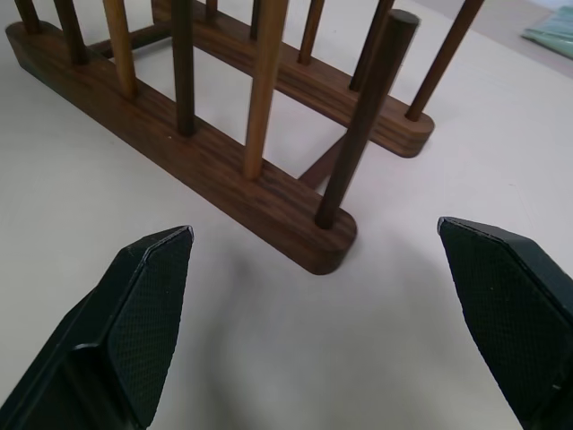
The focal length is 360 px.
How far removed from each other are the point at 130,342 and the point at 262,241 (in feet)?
0.294

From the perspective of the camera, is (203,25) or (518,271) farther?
(203,25)

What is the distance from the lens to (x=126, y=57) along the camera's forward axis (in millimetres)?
151

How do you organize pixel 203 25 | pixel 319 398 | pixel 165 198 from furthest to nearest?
pixel 203 25, pixel 165 198, pixel 319 398

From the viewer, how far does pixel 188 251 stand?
0.100 meters

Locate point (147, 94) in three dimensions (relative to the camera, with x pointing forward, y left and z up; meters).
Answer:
(0.170, 0.067, 0.059)

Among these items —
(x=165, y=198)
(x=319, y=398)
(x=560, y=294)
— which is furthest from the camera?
(x=165, y=198)

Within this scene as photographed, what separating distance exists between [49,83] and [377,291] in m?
0.203

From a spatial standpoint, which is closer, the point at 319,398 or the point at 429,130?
the point at 319,398

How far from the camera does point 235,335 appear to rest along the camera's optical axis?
0.120 m

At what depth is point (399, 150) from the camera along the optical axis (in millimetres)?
200

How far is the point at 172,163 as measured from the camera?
0.160 m

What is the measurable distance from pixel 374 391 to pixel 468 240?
59 mm

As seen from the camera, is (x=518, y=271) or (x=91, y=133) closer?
(x=518, y=271)

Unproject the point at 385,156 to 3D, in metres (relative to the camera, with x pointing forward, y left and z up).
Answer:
(0.201, -0.056, 0.033)

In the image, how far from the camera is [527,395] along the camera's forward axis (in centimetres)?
6.7

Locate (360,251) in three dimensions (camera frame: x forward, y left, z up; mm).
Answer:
(152, -32, -16)

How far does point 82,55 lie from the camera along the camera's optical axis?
0.577 ft

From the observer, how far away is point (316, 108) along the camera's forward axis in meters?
0.221

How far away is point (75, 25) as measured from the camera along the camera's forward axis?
6.58 inches

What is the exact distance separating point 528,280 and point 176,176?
5.61 inches

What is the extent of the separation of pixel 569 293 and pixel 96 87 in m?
0.193

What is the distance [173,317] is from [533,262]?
8.0cm
